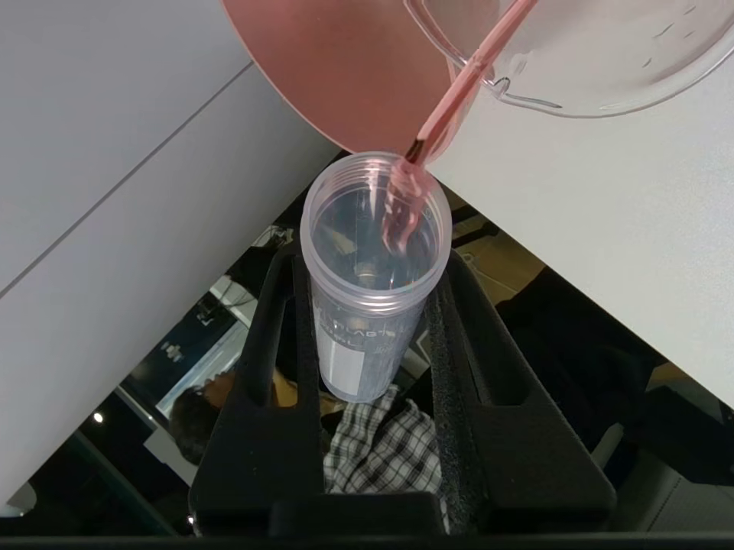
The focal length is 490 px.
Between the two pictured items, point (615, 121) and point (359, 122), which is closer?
point (615, 121)

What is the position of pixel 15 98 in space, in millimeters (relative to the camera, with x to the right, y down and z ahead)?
(-199, -100, 261)

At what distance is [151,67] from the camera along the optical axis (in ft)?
1.092

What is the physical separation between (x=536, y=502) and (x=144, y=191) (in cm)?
42.8

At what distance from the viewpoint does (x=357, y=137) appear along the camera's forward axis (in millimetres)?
283

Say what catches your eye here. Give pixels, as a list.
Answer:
- red-pigment test tube (371,305)

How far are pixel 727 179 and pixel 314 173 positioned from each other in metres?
0.616

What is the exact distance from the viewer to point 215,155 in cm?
48.1

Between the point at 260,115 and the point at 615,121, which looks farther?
the point at 260,115

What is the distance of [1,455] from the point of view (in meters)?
0.517

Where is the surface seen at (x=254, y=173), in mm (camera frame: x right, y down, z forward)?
(-138, -123, 590)

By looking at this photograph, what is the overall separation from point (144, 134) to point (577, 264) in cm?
34.3

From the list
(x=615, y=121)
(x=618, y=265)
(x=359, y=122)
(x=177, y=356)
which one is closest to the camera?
(x=615, y=121)

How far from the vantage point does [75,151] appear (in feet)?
1.065

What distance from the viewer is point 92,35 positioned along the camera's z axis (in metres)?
0.277

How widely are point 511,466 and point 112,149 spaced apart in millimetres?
373

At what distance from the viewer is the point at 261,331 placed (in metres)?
0.096

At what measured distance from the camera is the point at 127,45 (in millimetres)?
302
